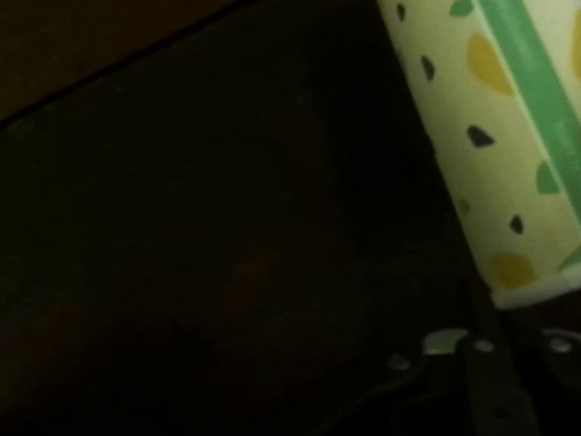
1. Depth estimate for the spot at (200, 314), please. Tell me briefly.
From where the picture was taken, the spot at (200, 314) is about 249mm away.
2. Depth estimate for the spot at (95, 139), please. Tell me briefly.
From where the picture was taken, the spot at (95, 139) is about 237mm away.
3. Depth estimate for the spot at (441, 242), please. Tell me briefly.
From where the picture was taken, the spot at (441, 242) is about 231mm away.
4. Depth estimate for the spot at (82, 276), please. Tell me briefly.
From where the picture was taken, the spot at (82, 276) is about 250mm away.
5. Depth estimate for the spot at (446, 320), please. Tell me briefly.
From where the picture was taken, the spot at (446, 320) is about 239mm away.
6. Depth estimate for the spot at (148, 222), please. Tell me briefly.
From where the picture was taken, the spot at (148, 222) is about 242mm away.
